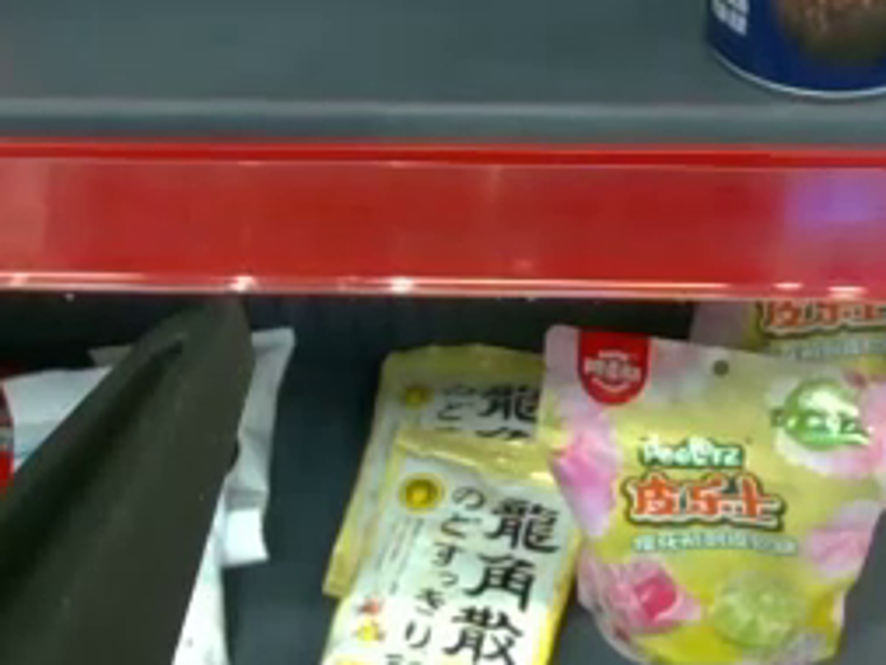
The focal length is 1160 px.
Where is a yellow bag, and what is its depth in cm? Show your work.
Location: (450, 614)
Edge pixels: (359, 561), (562, 612)
Apparent span = √((562 − 359)² + (612 − 561)²) = 209 px
True span ≈ 11.9 cm
Distance from the camera = focal length × true span ÷ apparent span = 1160 × 11.9 ÷ 209 = 66.0 cm
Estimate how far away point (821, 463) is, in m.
0.524
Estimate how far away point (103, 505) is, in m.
0.097
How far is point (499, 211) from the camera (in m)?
0.298
